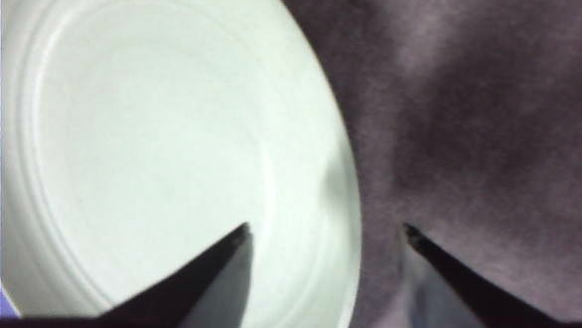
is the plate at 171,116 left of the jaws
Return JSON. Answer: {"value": true}
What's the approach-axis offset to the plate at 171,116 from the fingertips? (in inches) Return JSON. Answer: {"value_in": 2.2}
